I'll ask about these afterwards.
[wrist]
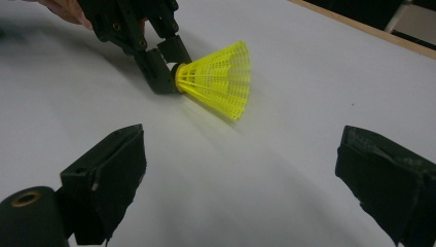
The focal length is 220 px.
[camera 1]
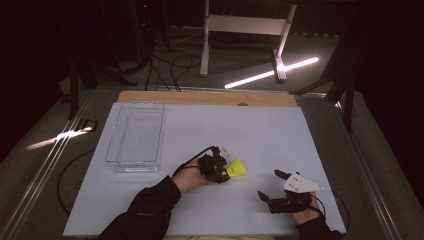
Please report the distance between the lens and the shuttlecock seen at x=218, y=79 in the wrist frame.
18.1 centimetres
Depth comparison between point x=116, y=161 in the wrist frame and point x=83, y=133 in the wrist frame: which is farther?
point x=83, y=133 in the wrist frame
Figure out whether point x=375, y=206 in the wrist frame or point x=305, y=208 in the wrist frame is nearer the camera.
point x=375, y=206 in the wrist frame
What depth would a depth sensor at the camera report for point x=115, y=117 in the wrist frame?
18.8 centimetres
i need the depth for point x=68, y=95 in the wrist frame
20.1 centimetres
